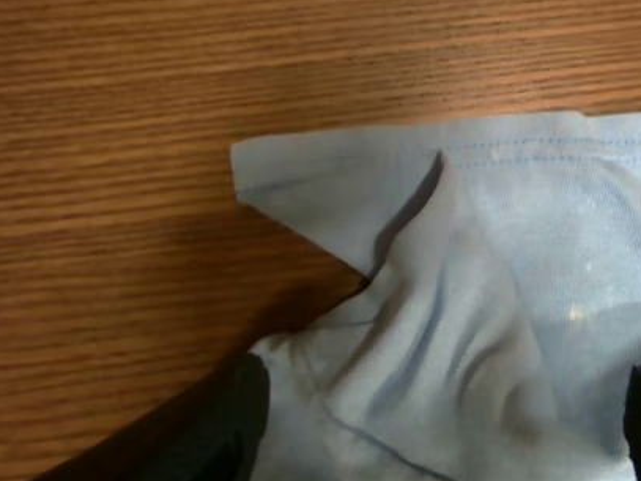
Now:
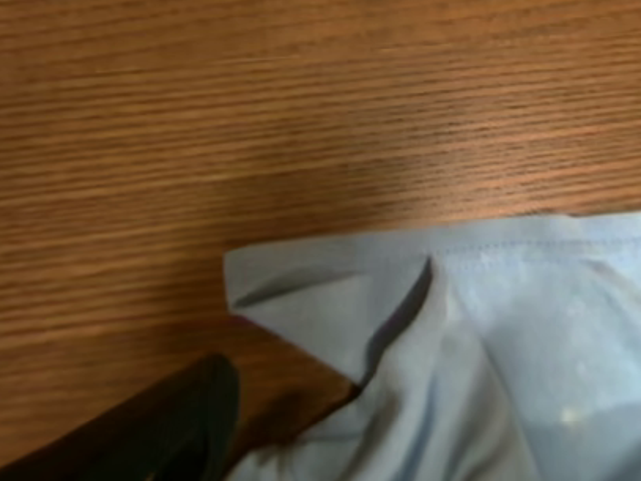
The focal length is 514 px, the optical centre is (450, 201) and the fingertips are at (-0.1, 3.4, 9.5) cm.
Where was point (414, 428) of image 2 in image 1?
[424, 316]
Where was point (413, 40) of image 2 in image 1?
out of view
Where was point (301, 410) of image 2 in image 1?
[312, 301]
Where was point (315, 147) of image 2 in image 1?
[322, 39]
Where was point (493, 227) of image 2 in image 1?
[505, 124]
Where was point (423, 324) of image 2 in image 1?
[432, 219]
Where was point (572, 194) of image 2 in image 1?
[586, 93]
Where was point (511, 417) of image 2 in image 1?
[518, 310]
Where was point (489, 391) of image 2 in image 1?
[497, 285]
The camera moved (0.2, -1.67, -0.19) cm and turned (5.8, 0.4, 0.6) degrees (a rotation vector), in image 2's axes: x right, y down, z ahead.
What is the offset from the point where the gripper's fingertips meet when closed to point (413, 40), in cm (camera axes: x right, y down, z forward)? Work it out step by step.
Same point in image 1: out of view, so can't triangulate
Depth by eye ≈ 17.4 cm
Right of the camera = (x − centre x) × depth ÷ focal length = (413 − 450) × 17.4 ÷ 514 = -1.3 cm
Down from the camera = (y − centre y) × depth ÷ focal length = (40 − 201) × 17.4 ÷ 514 = -5.5 cm
Offset = (right, down, depth) − fingertips = (-1.3, -5.5, 17.4) − (-0.1, 3.4, 9.5) = (-1.2, -8.9, 7.9) cm
Between the fingers? no
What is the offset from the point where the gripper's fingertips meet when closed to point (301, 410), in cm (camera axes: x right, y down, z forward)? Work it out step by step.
Same point in image 1: (312, 301)
Lens distortion: small
Without the rotation = (312, 301) rotated by (-5.8, -0.4, -0.6) degrees = (306, 358)
Disparity in y = 358 − 410 = -52 px
Pixels from centre = 358 − 201 = 157 px
Depth = (focal length × move down − pixels from centre × move ahead) ÷ disparity = (514 × (-1.67) − 157 × (-0.19)) ÷ (-52) = (-858.38 − (-29.83)) ÷ (-52) = -828.55 ÷ (-52) = 15.9 cm
Right of the camera = (x − centre x) × depth ÷ focal length = (301 − 450) × 15.9 ÷ 514 = -4.6 cm
Down from the camera = (y − centre y) × depth ÷ focal length = (410 − 201) × 15.9 ÷ 514 = 6.5 cm
Offset = (right, down, depth) − fingertips = (-4.6, 6.5, 15.9) − (-0.1, 3.4, 9.5) = (-4.5, 3.1, 6.4) cm
Between the fingers? no
